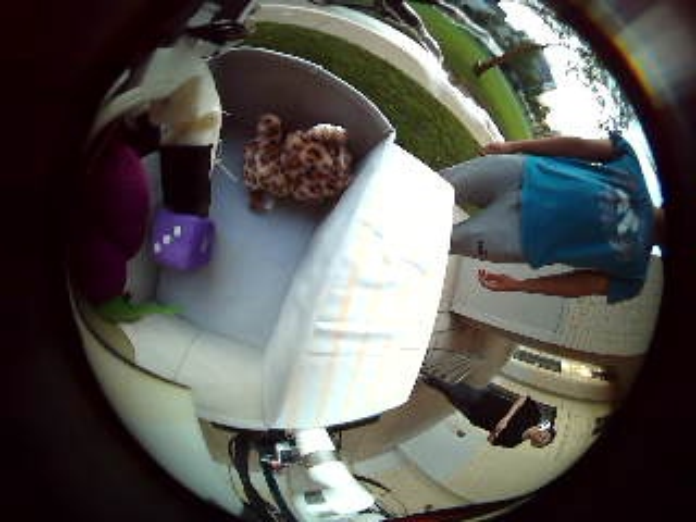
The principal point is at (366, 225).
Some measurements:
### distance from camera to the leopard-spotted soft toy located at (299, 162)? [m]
around 0.149 meters

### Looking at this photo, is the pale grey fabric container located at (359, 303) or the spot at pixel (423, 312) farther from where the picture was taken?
the spot at pixel (423, 312)

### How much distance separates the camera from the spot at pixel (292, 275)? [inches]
around 9.3 inches

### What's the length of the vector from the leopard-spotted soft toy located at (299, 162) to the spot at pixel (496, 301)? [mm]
around 1868 millimeters

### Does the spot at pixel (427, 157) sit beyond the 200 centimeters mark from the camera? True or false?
false

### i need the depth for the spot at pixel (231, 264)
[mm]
around 194 millimeters

